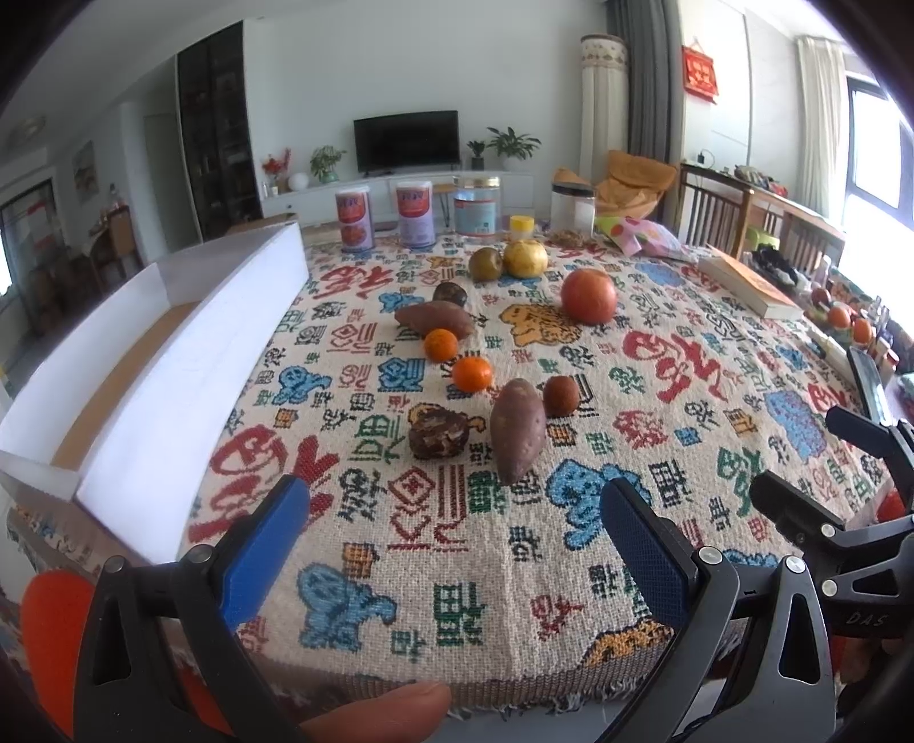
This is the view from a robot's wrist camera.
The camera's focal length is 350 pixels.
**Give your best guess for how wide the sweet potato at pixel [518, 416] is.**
1.4 inches

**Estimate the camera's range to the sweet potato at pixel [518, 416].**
8.8 inches

